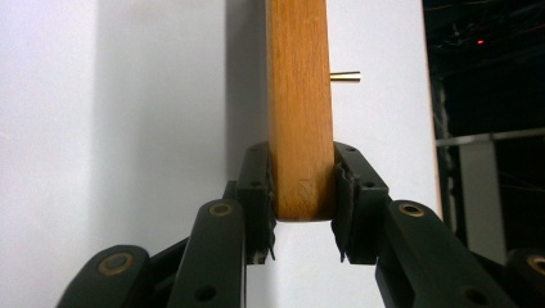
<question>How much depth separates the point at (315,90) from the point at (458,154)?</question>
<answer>Roughly 59.0 inches.</answer>
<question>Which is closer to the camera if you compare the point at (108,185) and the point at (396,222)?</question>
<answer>The point at (396,222).</answer>
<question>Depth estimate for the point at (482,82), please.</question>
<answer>Roughly 61.8 inches.</answer>
